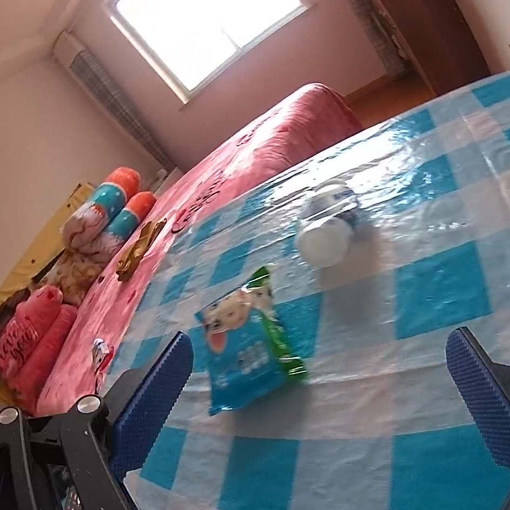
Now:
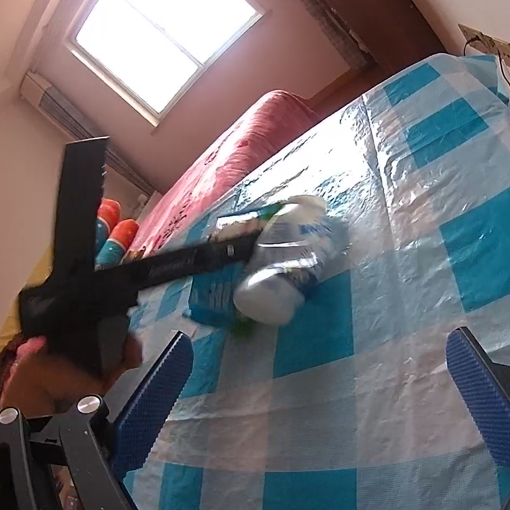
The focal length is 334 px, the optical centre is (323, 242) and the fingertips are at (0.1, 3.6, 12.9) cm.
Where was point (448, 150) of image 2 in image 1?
out of view
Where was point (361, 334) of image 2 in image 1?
[497, 295]
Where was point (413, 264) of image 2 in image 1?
out of view
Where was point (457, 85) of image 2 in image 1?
out of view
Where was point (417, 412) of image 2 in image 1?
out of view
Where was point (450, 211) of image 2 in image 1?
out of view
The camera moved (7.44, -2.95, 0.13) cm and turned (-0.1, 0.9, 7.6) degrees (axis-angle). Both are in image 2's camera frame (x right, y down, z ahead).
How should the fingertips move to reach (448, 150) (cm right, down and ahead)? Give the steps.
Match in image 1: out of view, so can't triangulate
Estimated depth ≈ 19.8 cm
Right of the camera ≈ 8.1 cm
Down from the camera ≈ -5.9 cm
From the fingertips = (right, down, depth) − fingertips = (8.1, -5.9, 19.8) − (0.1, 3.6, 12.9) = (8.0, -9.5, 6.9) cm
If I closed now, would that point be between the fingertips? no
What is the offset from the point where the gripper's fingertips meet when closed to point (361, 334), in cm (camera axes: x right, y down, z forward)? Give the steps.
Match in image 1: (497, 295)
Lens distortion: too large to triangulate
Estimated depth ≈ 15.9 cm
Right of the camera ≈ 1.9 cm
Down from the camera ≈ 4.5 cm
From the fingertips = (right, down, depth) − fingertips = (1.9, 4.5, 15.9) − (0.1, 3.6, 12.9) = (1.8, 0.9, 3.0) cm
If I closed now, would that point be between the fingertips? no
